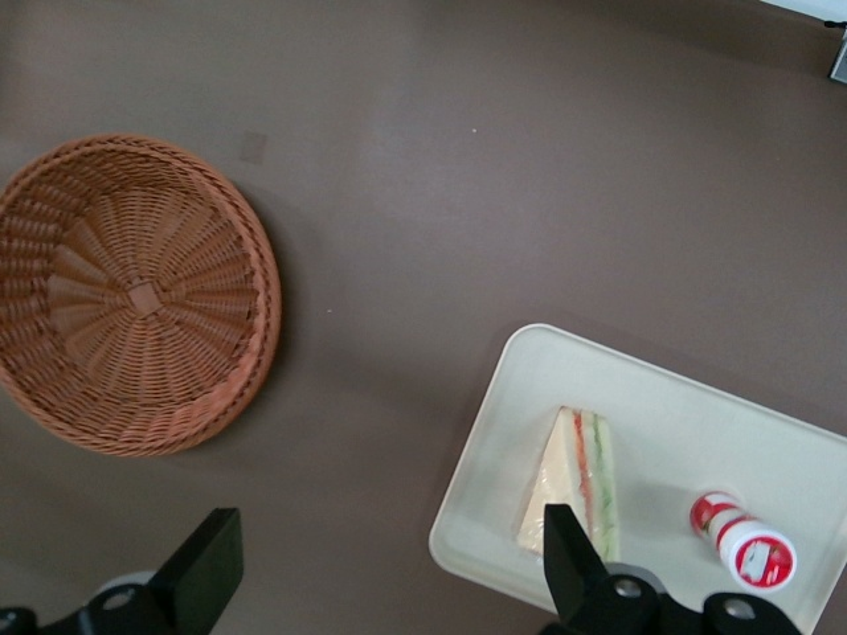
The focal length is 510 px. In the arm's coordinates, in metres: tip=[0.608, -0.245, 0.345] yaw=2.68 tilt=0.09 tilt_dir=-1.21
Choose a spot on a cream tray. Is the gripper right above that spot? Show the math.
Cream tray: at (530, 397)
Spot straight below the gripper: (437, 342)
Error right in the image ≈ 0.090 m
Error up in the image ≈ -0.053 m
Image right, in the arm's axes = (cos(yaw), sin(yaw)) = (cos(2.68), sin(2.68)) = (-0.895, 0.445)
Image up, in the arm's axes = (-sin(yaw), cos(yaw)) = (-0.445, -0.895)
Move = error right * image right + error up * image up = 0.090 * (-0.895, 0.445) + (-0.053) * (-0.445, -0.895) = (-0.057, 0.087) m
Target = tip + move = (0.608, -0.245) + (-0.057, 0.087) = (0.551, -0.158) m
Distance to move = sqrt((-0.057)^2 + 0.087^2) = 0.104 m
Lined up (within 0.02 m)? 0.104 >= 0.02, so no
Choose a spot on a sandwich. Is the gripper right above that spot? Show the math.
Sandwich: at (579, 478)
Spot straight below the gripper: (437, 342)
Error right in the image ≈ 0.126 m
Error up in the image ≈ -0.112 m
Image right, in the arm's axes = (cos(yaw), sin(yaw)) = (cos(2.68), sin(2.68)) = (-0.895, 0.445)
Image up, in the arm's axes = (-sin(yaw), cos(yaw)) = (-0.445, -0.895)
Move = error right * image right + error up * image up = 0.126 * (-0.895, 0.445) + (-0.112) * (-0.445, -0.895) = (-0.063, 0.156) m
Target = tip + move = (0.608, -0.245) + (-0.063, 0.156) = (0.545, -0.089) m
Distance to move = sqrt((-0.063)^2 + 0.156^2) = 0.168 m
Lined up (within 0.02 m)? 0.168 >= 0.02, so no
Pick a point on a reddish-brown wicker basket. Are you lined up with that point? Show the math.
Reddish-brown wicker basket: at (134, 291)
Spot straight below the gripper: (437, 342)
Error right in the image ≈ -0.298 m
Error up in the image ≈ 0.052 m
Image right, in the arm's axes = (cos(yaw), sin(yaw)) = (cos(2.68), sin(2.68)) = (-0.895, 0.445)
Image up, in the arm's axes = (-sin(yaw), cos(yaw)) = (-0.445, -0.895)
Move = error right * image right + error up * image up = -0.298 * (-0.895, 0.445) + 0.052 * (-0.445, -0.895) = (0.244, -0.179) m
Target = tip + move = (0.608, -0.245) + (0.244, -0.179) = (0.852, -0.424) m
Distance to move = sqrt(0.244^2 + (-0.179)^2) = 0.303 m
Lined up (within 0.02 m)? 0.303 >= 0.02, so no
